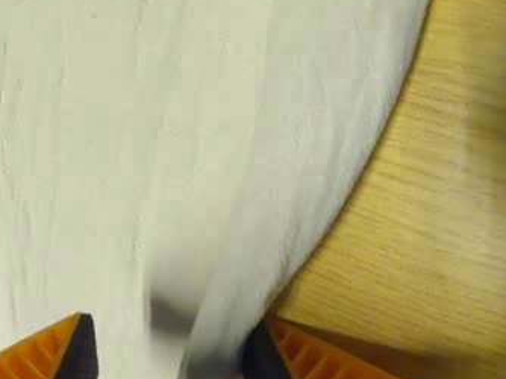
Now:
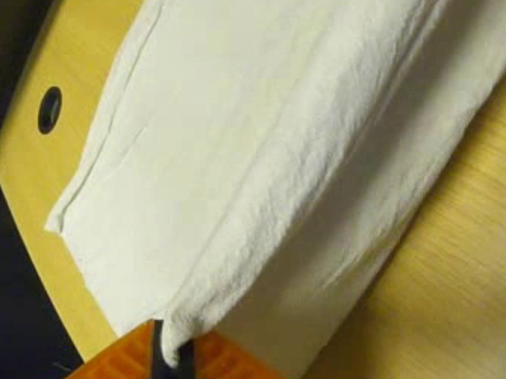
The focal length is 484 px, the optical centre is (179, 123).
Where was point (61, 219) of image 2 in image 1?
out of view
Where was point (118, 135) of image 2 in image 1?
out of view
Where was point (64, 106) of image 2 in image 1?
out of view
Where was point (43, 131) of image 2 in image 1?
out of view
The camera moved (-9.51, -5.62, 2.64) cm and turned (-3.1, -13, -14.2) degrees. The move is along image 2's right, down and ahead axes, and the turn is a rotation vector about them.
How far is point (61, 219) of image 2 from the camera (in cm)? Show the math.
In image 1: out of view, so can't triangulate
Depth by eye ≈ 38.7 cm
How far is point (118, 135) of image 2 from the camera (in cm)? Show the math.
In image 1: out of view, so can't triangulate
Depth by eye ≈ 35.9 cm
